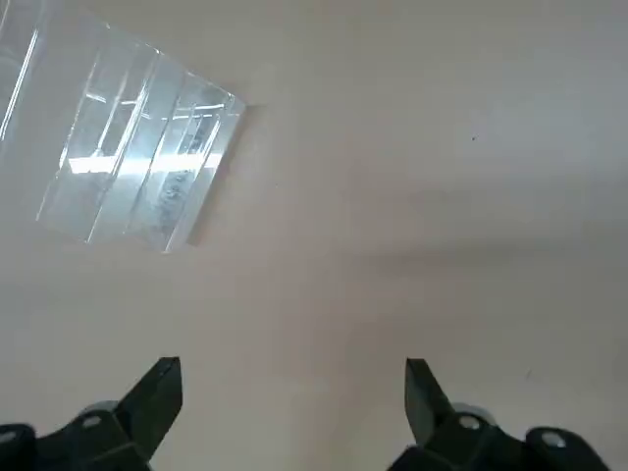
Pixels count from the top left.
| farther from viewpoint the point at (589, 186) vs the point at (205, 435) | the point at (205, 435) |
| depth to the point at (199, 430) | 26 in |
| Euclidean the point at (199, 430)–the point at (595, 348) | 26 in |
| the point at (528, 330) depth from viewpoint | 24 in |
